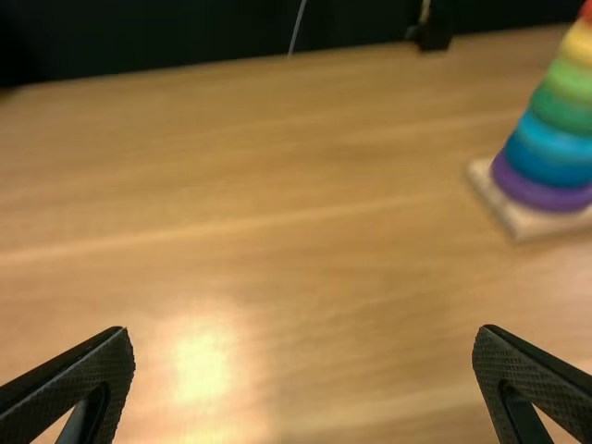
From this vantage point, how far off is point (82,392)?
Roughly 2.5 inches
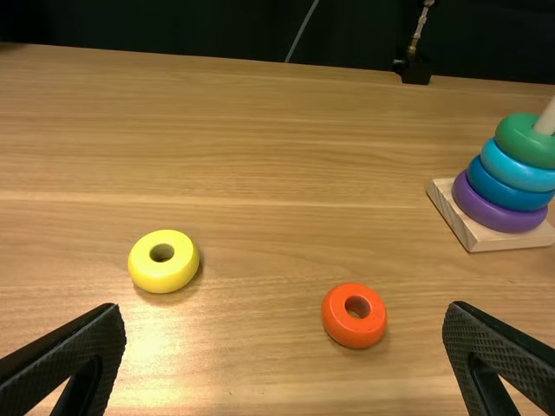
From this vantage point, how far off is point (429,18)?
Roughly 25.1 inches
